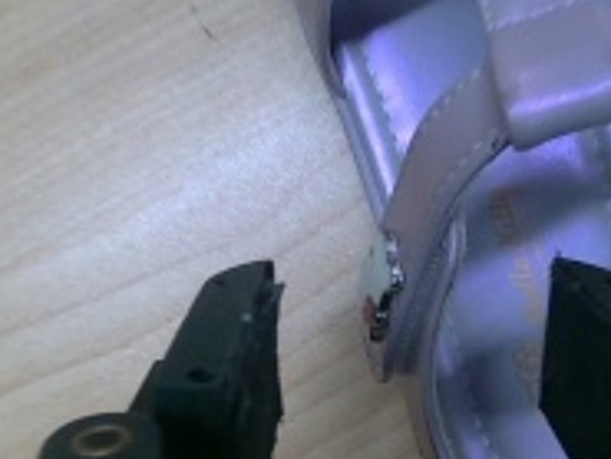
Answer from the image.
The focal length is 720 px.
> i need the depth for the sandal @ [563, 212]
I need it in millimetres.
128
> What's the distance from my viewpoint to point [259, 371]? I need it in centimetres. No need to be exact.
9
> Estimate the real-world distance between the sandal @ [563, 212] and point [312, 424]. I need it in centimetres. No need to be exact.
7
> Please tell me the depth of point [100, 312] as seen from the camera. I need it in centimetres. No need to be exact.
17
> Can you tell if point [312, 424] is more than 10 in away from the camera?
No.
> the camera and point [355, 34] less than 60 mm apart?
No.
